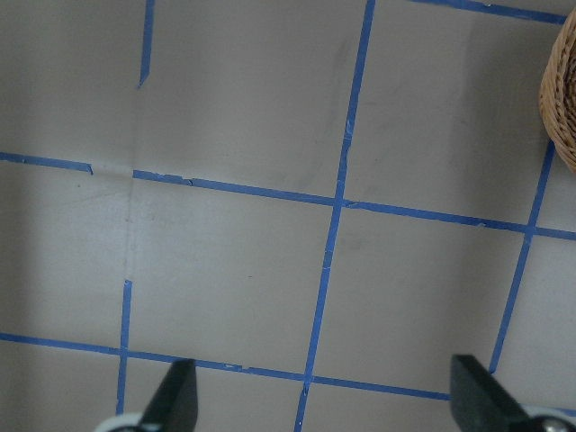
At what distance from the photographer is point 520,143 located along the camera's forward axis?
1.594ft

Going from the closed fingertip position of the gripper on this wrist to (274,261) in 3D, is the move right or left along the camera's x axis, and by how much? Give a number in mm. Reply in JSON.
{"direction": "left", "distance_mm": 30}

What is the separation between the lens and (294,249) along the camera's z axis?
51.7 cm

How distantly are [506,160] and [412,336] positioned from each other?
24.4 cm

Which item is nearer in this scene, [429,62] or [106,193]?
[429,62]

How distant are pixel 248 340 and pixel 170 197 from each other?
0.21 m

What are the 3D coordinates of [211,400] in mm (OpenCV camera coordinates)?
(-106, 248, 562)

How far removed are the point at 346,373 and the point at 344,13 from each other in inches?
17.25

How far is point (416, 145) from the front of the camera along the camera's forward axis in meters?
0.49

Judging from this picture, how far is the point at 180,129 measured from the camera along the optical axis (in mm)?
490

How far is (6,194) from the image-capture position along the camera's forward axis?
511 mm

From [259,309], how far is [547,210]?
37.1 cm

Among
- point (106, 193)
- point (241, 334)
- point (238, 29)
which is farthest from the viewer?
point (241, 334)

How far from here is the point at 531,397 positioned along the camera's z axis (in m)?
0.55

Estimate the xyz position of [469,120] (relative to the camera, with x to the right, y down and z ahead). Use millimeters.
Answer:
(206, -110, 481)

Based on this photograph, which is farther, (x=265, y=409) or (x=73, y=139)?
(x=265, y=409)

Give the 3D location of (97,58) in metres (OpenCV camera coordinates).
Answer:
(-0.219, -0.180, 0.476)

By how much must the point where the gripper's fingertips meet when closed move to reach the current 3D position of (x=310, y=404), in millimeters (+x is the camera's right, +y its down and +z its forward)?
(16, 194, 399)

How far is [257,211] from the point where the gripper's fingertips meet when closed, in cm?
35.7

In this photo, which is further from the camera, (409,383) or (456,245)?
(409,383)

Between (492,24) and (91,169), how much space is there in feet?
1.61

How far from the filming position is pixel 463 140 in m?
0.49

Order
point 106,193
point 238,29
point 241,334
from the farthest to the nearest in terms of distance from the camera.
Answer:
1. point 241,334
2. point 106,193
3. point 238,29

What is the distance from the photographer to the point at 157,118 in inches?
19.22

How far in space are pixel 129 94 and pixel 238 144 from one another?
0.14m

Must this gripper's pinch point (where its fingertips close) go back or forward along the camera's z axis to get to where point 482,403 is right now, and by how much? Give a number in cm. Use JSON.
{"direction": "back", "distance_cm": 4.1}

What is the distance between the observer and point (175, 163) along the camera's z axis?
49.8 cm
